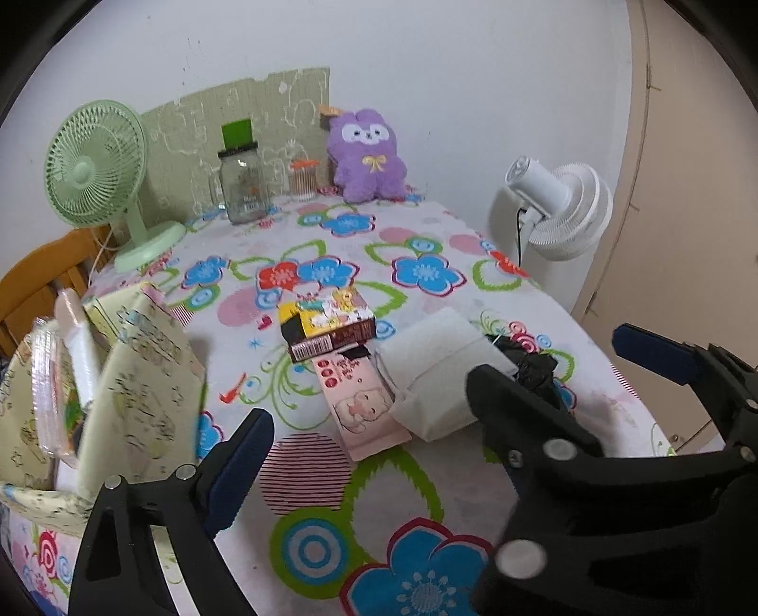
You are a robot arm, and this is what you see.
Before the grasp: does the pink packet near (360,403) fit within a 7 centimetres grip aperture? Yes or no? yes
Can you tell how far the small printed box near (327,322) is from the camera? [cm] That's 22.2 centimetres.
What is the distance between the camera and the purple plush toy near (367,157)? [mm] Approximately 452 millimetres.
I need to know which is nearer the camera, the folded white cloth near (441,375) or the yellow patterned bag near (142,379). The yellow patterned bag is closest.
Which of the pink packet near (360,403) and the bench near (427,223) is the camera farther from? The farther one is the bench.
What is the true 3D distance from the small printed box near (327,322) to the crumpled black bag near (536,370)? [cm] Around 15.4 centimetres, point to point.
